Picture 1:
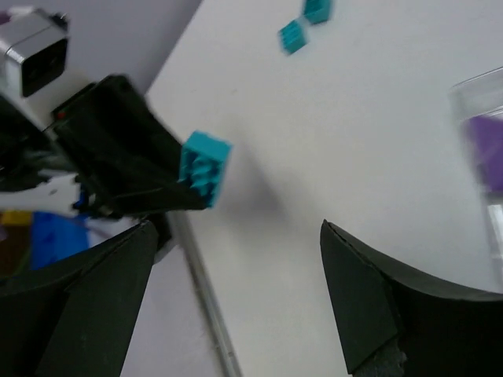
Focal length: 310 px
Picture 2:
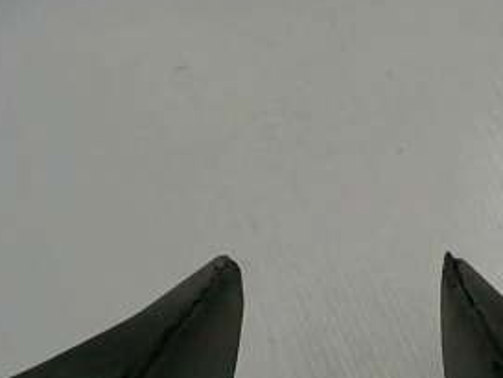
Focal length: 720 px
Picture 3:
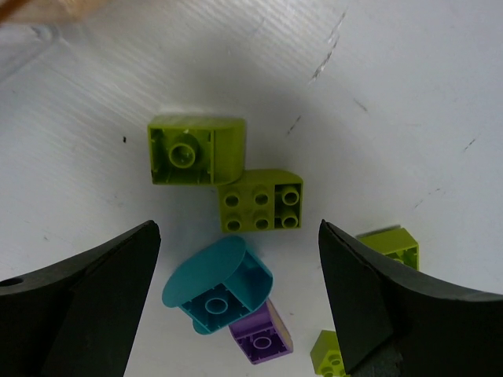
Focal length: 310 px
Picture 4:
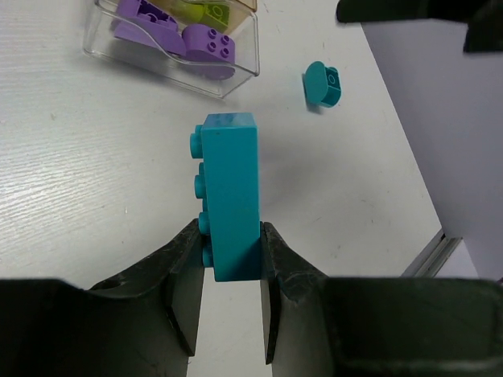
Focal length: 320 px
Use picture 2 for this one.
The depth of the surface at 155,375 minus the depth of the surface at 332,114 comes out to -27.7 cm.
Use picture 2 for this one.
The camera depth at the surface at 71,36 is 45.9 cm.
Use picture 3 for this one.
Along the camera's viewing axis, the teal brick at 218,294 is 17.6 cm out.
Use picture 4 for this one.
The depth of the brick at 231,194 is 11.5 cm.
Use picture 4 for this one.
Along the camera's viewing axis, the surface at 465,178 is 65.3 cm out.
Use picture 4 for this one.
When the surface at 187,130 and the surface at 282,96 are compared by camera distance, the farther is the surface at 282,96.
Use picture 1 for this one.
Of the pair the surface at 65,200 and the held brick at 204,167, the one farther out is the surface at 65,200.
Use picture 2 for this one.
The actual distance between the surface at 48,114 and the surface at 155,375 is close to 37.6 cm.
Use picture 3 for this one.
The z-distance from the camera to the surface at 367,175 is 19.1 cm.
